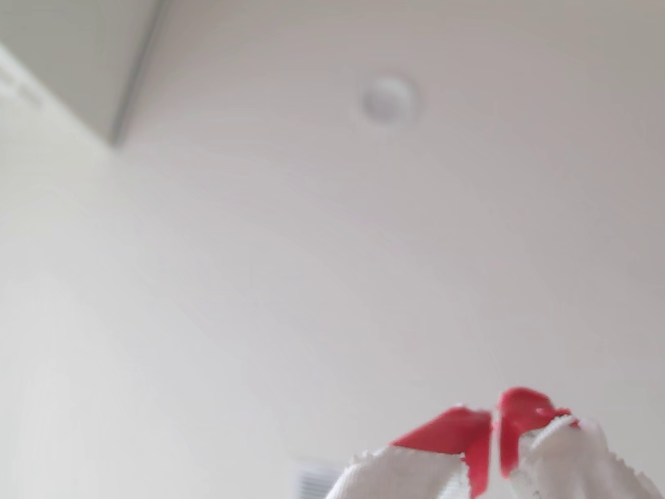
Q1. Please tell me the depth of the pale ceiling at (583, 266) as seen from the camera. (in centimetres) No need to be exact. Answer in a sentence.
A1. From the lens, the pale ceiling at (583, 266) is about 138 cm away.

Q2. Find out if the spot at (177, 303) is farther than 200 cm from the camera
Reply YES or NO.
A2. NO

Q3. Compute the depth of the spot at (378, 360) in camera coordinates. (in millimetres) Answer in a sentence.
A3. The estimated depth of the spot at (378, 360) from the camera is 1384 mm.

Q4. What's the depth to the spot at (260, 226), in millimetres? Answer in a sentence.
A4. In this image, the depth of the spot at (260, 226) is roughly 1445 mm.

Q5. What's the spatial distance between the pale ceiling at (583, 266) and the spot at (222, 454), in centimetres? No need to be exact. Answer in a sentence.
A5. Between the pale ceiling at (583, 266) and the spot at (222, 454), the distance is 77 cm.

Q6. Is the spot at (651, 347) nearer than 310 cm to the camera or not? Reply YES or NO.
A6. YES

